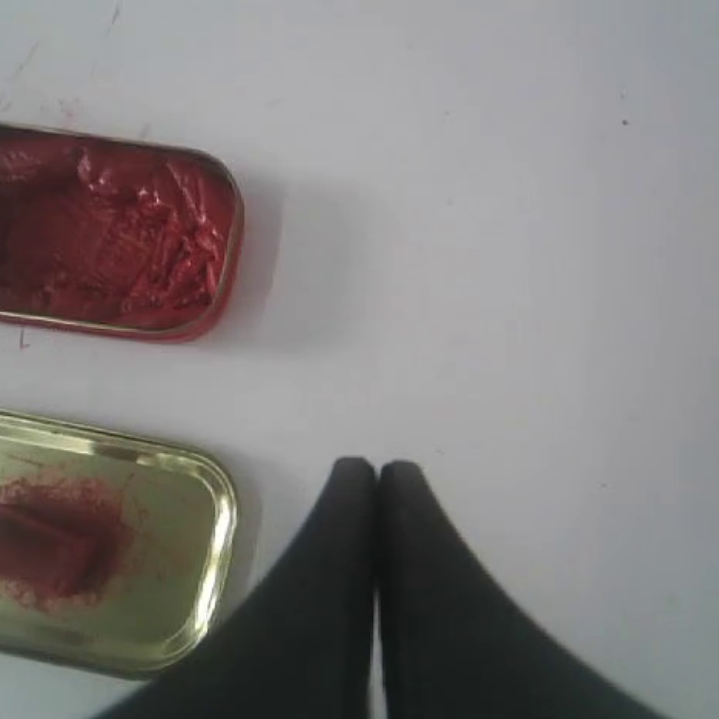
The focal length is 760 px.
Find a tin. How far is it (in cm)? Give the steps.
Position in the image: (77, 231)
Endpoints: (56, 326), (82, 135)
Span in the image = sqrt((82 - 56)^2 + (326 - 135)^2) = 193 px
Physical span: about 8.2 cm
Depth = focal length * physical span / span in the image = 760 * 8.2 / 193 = 32.3 cm
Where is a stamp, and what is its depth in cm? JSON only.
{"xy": [22, 544], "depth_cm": 29.0}
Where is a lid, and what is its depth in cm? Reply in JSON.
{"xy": [185, 590], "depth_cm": 29.0}
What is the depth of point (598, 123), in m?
0.354
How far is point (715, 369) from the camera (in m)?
0.324
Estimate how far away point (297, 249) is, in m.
0.333
